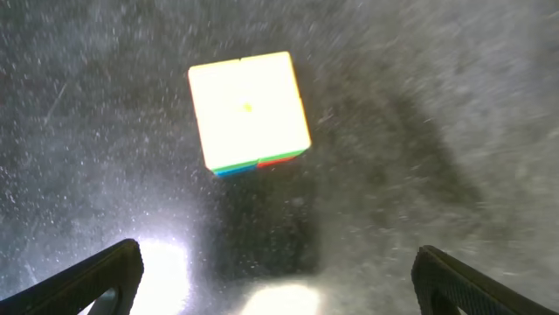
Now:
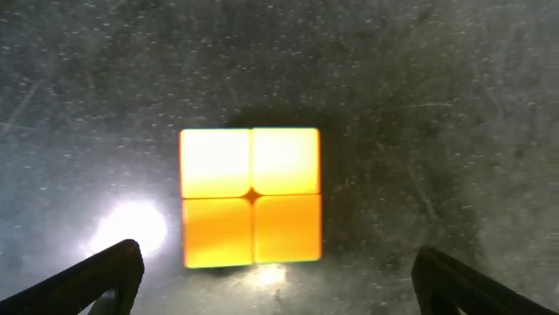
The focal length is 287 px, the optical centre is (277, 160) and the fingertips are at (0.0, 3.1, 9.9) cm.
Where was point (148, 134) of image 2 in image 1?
[159, 106]
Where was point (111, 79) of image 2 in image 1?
[123, 70]
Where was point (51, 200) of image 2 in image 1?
[88, 172]
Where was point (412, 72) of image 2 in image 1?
[357, 25]
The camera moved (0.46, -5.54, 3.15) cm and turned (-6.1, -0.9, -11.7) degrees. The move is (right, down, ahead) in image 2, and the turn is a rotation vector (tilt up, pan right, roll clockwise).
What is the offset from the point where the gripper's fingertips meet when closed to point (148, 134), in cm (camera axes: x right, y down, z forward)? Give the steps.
Match in image 1: (159, 106)
Lens distortion: small
Corrected for the turn = (159, 106) rotated by (6.1, 0.9, 11.7) degrees = (178, 51)
Shift in y = 51 − 134 = -83 px
Pixels from centre = 51 − 160 = -109 px
Depth = (focal length × move down − pixels from centre × move ahead) ÷ shift = (287 × (-5.54) − (-109) × 3.15) ÷ (-83) = (-1589.98 − (-343.35)) ÷ (-83) = -1246.63 ÷ (-83) = 15.0 cm
Right of the camera = (x − centre x) × depth ÷ focal length = (148 − 277) × 15.0 ÷ 287 = -6.7 cm
Down from the camera = (y − centre y) × depth ÷ focal length = (134 − 160) × 15.0 ÷ 287 = -1.4 cm
Offset = (right, down, depth) − fingertips = (-6.7, -1.4, 15.0) − (0.0, 3.1, 9.9) = (-6.7, -4.5, 5.1) cm
Would closing now pinch that exact spot? no
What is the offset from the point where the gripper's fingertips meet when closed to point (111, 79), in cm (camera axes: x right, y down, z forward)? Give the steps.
Match in image 1: (123, 70)
Lens distortion: small
Corrected for the turn = (123, 70) rotated by (6.1, 0.9, 11.7) degrees = (147, 6)
Shift in y = 6 − 79 = -73 px
Pixels from centre = 6 − 160 = -154 px
Depth = (focal length × move down − pixels from centre × move ahead) ÷ shift = (287 × (-5.54) − (-154) × 3.15) ÷ (-73) = (-1589.98 − (-485.1)) ÷ (-73) = -1104.88 ÷ (-73) = 15.1 cm
Right of the camera ≈ -8.9 cm
Down from the camera ≈ -4.3 cm
Offset = (right, down, depth) − fingertips = (-8.9, -4.3, 15.1) − (0.0, 3.1, 9.9) = (-8.9, -7.4, 5.2) cm
Would closing now pinch that exact spot? no
